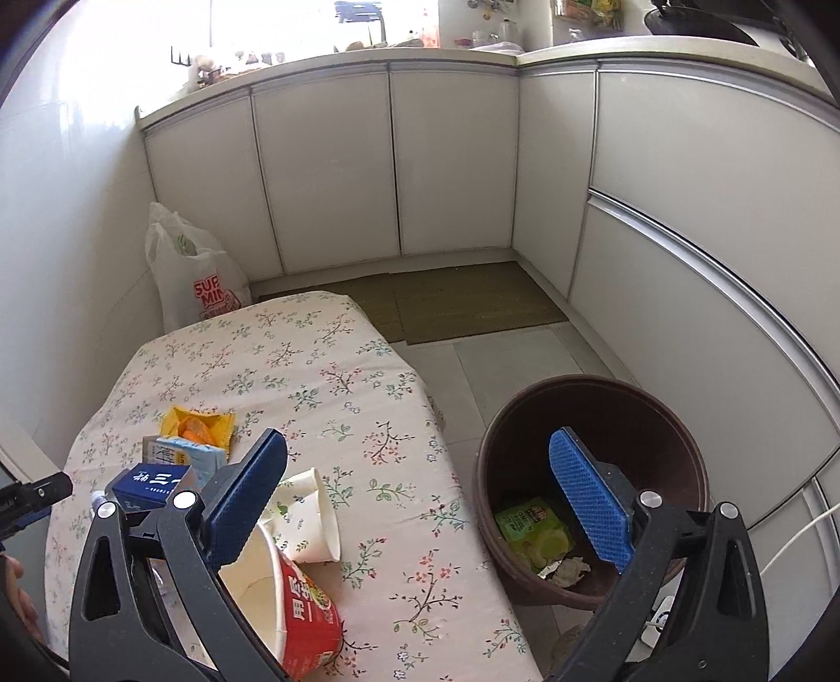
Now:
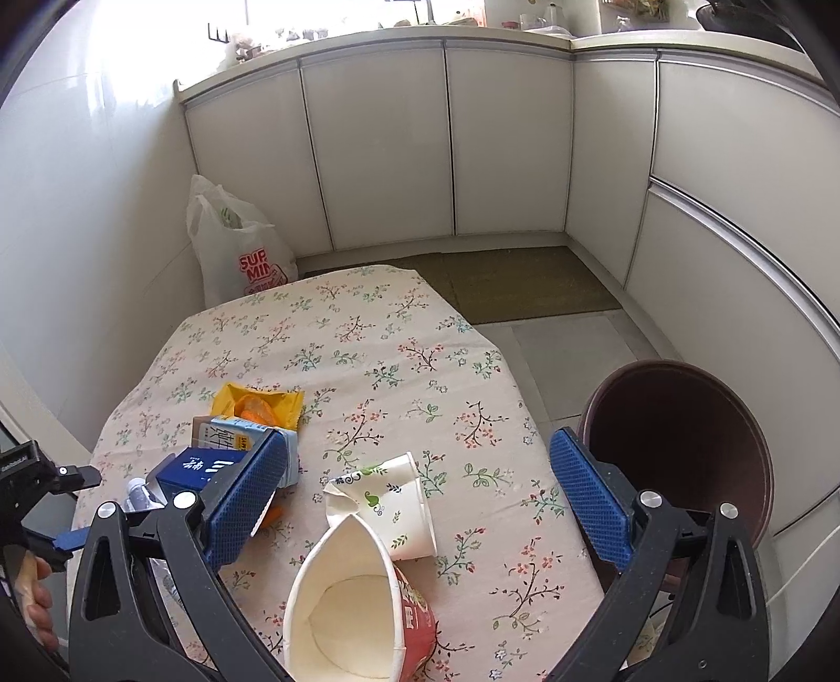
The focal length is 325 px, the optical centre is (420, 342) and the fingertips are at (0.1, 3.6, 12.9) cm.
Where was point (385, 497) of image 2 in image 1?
[293, 507]
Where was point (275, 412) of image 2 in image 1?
[212, 431]
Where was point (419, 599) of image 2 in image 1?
[320, 597]
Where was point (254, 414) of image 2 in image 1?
[194, 433]
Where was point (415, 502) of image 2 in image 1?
[314, 512]
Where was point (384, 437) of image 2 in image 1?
[300, 454]
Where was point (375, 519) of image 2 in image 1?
[284, 526]
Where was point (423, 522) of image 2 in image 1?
[320, 530]
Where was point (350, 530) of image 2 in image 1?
[258, 536]
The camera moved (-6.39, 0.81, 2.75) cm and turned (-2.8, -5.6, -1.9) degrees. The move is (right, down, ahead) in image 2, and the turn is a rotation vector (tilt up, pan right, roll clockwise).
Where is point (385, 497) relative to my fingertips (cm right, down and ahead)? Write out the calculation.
Match in image 1: (293, 507)
Lens distortion: too large to triangulate
Depth by eye ≈ 22.8 cm
Right of the camera ≈ -2.7 cm
Down from the camera ≈ 11.9 cm
Offset = (right, down, depth) - fingertips = (-2.7, 11.9, 22.8) - (0.1, 3.6, 12.9) = (-2.8, 8.3, 9.9) cm
Between the fingers? no
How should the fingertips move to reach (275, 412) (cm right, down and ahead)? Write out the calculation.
Match in image 1: (212, 431)
Lens distortion: too large to triangulate
Depth by eye ≈ 32.7 cm
Right of the camera ≈ -16.0 cm
Down from the camera ≈ 7.7 cm
Offset = (right, down, depth) - fingertips = (-16.0, 7.7, 32.7) - (0.1, 3.6, 12.9) = (-16.1, 4.1, 19.8) cm
Between the fingers? no
